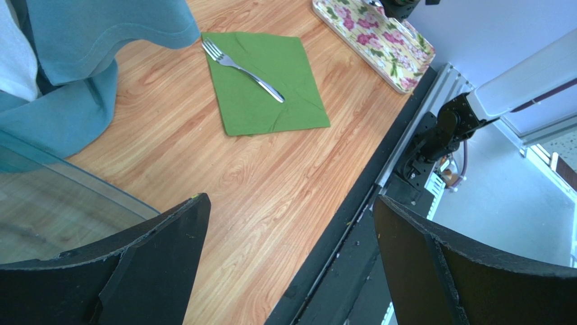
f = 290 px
Question: Where should a robot be, left or right of the garment near (19, 63), to push it away from the side edge of the picture it's nearest?
Answer: left

Question: Which border of the frame, left or right, lies nearest the garment near (19, 63)?
Answer: left

